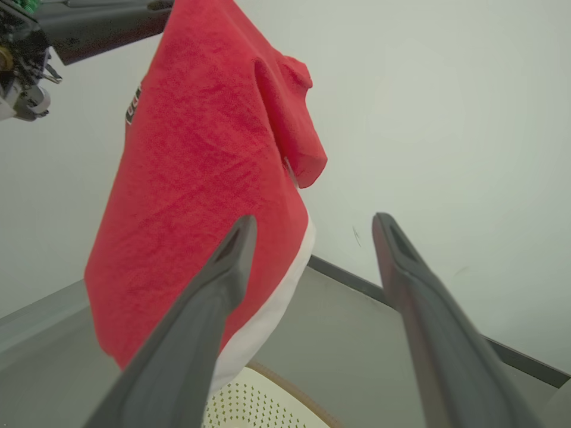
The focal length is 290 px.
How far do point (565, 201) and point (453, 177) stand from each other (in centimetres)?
20.4

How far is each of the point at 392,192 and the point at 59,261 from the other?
831 millimetres

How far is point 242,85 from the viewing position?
144 millimetres

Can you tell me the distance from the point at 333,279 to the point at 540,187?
1.939 feet

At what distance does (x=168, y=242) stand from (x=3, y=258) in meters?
0.713

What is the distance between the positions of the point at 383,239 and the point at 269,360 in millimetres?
672

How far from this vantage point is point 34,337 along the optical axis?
68.0 centimetres

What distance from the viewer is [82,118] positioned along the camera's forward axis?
2.190ft

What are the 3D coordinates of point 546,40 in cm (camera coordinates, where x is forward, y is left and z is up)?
(46.7, -43.2, 29.0)

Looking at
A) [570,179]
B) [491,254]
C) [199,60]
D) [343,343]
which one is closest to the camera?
[199,60]

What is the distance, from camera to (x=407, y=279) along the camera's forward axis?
77 millimetres

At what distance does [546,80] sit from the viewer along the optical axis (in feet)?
1.582

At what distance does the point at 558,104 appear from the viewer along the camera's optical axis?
0.482 metres

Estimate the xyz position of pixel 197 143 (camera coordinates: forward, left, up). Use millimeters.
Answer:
(145, 42, 34)

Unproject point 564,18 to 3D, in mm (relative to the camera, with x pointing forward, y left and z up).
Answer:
(443, -444, 314)

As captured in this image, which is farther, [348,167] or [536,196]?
[348,167]

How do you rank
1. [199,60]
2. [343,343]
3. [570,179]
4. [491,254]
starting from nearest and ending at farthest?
1. [199,60]
2. [570,179]
3. [491,254]
4. [343,343]

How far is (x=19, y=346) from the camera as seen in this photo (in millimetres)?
655

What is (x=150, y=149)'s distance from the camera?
0.145 meters

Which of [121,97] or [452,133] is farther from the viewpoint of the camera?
[121,97]

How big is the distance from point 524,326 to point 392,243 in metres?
0.798

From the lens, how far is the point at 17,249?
630mm

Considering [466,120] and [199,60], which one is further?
[466,120]
